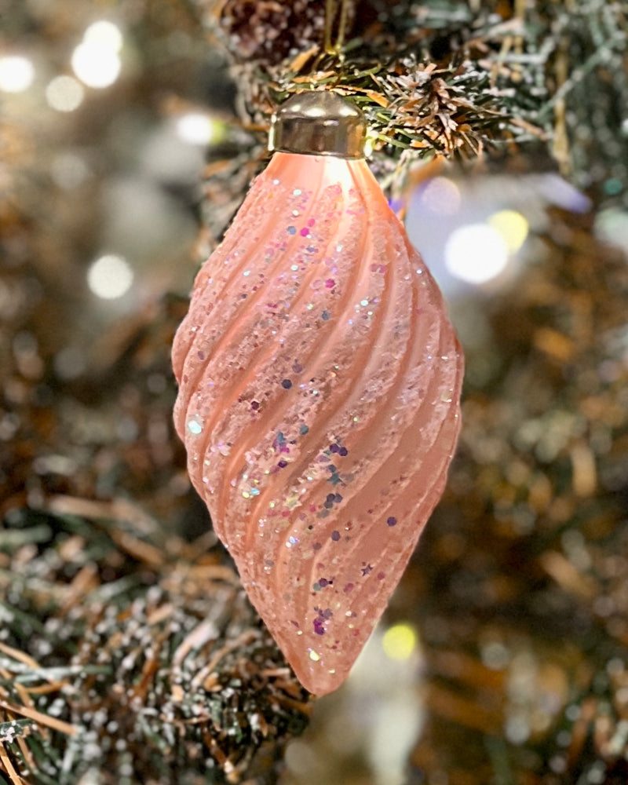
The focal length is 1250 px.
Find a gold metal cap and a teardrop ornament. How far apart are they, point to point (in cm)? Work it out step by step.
Gold metal cap: at (318, 126), depth ~ 27.0 cm
Teardrop ornament: at (319, 389), depth ~ 27.0 cm
Gap across the image ~ 5.7 cm
Depth gap = 27.0 - 27.0 = 0.0 cm
Total distance = sqrt(gap across the image**2 + depth gap**2) = sqrt(5.7**2 + 0.0**2) = 5.7 cm
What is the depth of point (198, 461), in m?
0.284
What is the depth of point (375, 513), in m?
0.277
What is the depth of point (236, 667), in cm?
32.8
